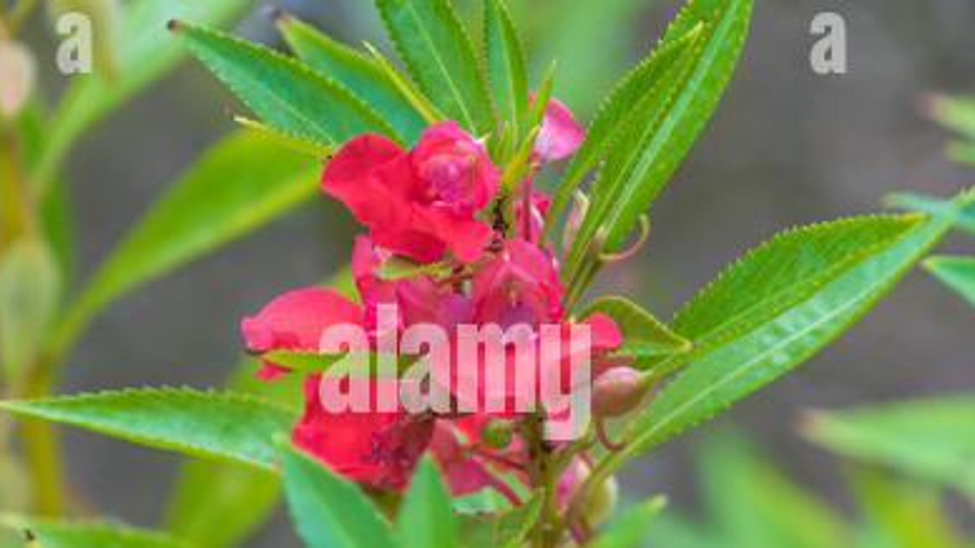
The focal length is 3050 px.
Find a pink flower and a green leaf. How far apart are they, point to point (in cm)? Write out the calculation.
Pink flower: pixel (418, 192), depth ≈ 54.3 cm
Green leaf: pixel (780, 343), depth ≈ 58.7 cm
Offset across the image ≈ 7.4 cm
Depth offset = 58.7 − 54.3 = 4.4 cm
Straight-line distance = √(offset across the image² + depth offset²) = √(7.4² + 4.4²) = 8.6 cm
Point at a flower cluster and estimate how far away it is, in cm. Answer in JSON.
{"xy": [446, 287], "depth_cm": 56.2}
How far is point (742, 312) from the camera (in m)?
0.575
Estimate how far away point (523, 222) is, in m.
0.569
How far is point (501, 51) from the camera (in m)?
0.581
